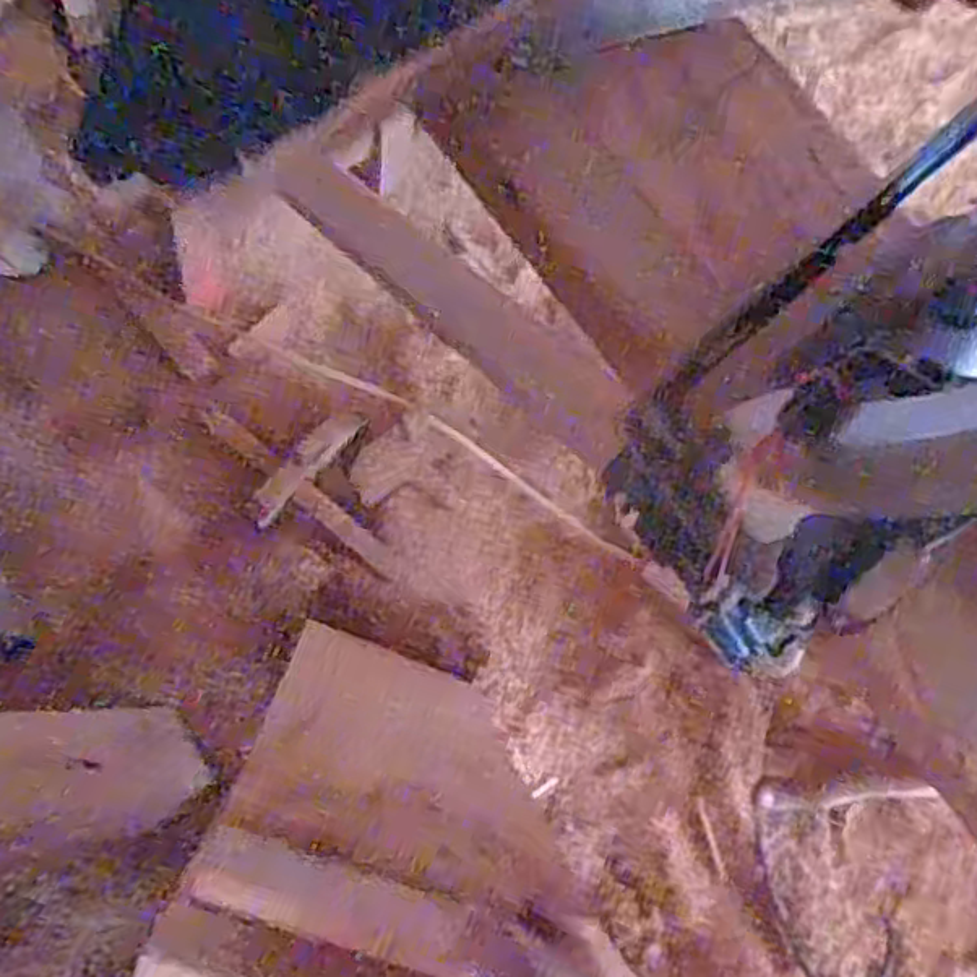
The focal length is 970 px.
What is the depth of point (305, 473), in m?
1.12
